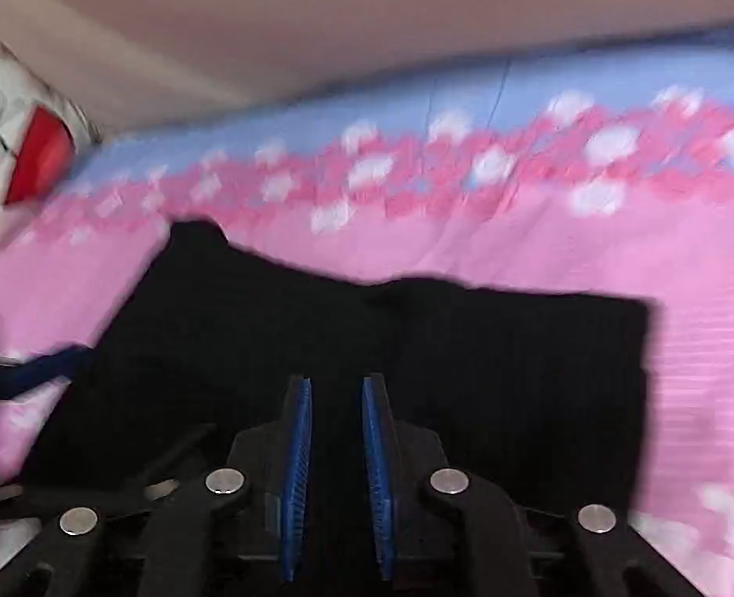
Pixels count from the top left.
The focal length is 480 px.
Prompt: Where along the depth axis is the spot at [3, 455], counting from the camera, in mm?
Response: 301 millimeters.

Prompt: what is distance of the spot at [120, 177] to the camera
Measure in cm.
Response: 63.5 centimeters.

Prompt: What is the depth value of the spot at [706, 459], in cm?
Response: 15.7 centimeters.

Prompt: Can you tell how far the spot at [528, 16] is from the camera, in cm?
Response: 32.4 centimeters.

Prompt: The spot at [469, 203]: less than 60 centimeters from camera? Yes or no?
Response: Yes.

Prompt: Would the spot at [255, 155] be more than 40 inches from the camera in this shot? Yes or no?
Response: No.

